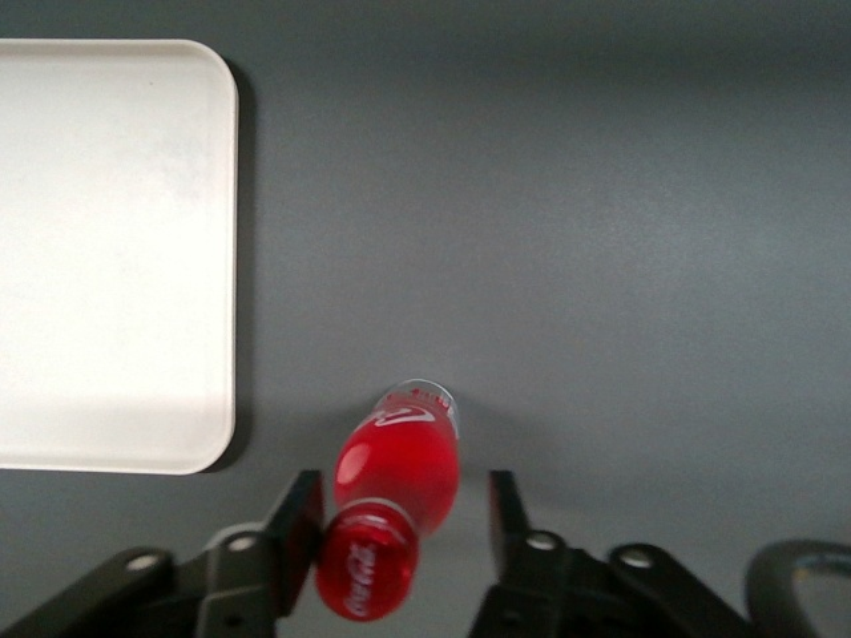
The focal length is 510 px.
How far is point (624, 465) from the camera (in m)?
0.315
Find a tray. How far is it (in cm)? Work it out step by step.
Pixel: (120, 126)
Endpoints: (119, 41), (119, 471)
Apparent size = 471 − 41 = 430 px
Real size ≈ 27.0 cm
Depth = focal length × real size / apparent size = 510 × 27.0 / 430 = 32.0 cm
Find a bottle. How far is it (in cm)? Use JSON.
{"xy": [396, 472], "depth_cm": 18.1}
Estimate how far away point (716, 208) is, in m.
0.309
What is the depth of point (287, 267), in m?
0.318
